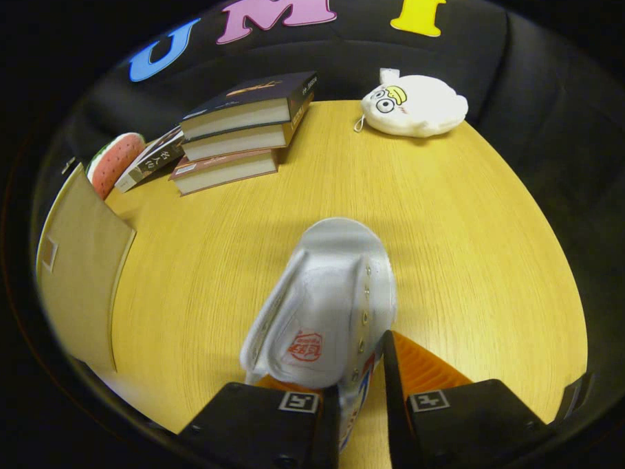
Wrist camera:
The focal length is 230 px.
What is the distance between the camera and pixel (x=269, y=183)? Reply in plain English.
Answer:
Looks like 12.1in.
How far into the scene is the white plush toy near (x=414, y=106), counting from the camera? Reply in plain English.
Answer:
Roughly 10.7in.
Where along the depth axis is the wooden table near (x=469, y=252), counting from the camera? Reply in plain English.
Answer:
Looks like 7.4in.
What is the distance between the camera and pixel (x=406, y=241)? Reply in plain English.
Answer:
I'd say 8.3in.
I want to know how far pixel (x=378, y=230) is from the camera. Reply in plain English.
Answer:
About 8.8in.
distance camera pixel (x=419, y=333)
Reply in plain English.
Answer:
Approximately 6.0in.
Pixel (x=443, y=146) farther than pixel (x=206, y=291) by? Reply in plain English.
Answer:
Looks like 3.5in.
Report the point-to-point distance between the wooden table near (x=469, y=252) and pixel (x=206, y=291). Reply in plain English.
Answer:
My estimate is 11.1in.
